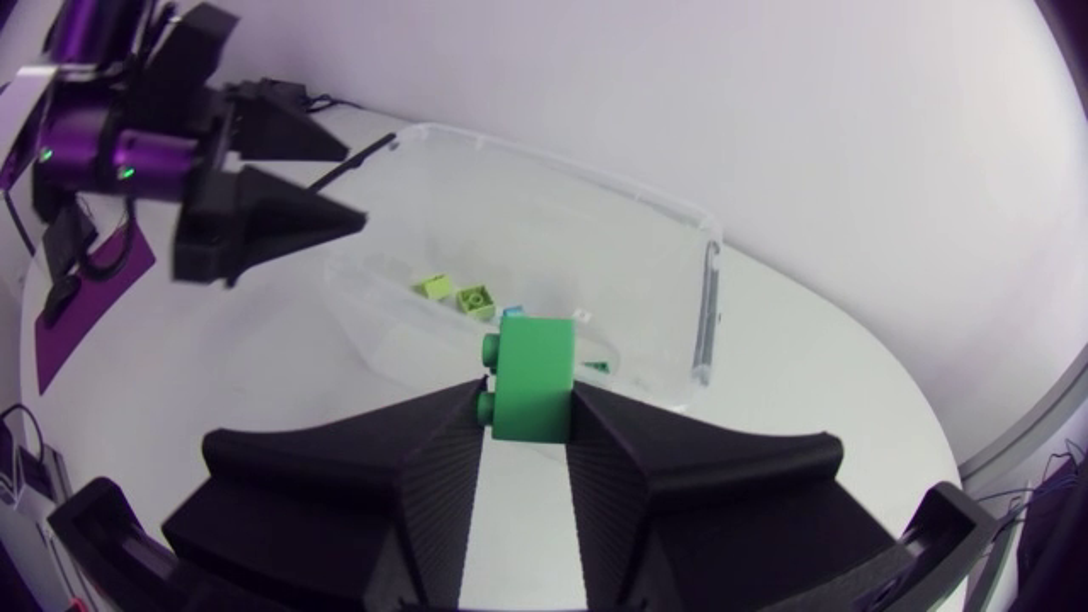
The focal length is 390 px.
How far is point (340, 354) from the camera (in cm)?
35.3
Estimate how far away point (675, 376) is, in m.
0.221
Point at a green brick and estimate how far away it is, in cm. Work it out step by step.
Pixel: (522, 410)
Endpoints: (521, 441), (531, 319)
Size in pixels = √((531 − 521)² + (441 − 319)²) = 122 px
True size ≈ 3.2 cm
Distance from the camera = focal length × true size / size in pixels = 390 × 3.2 / 122 = 10.2 cm
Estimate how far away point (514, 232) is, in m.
0.356
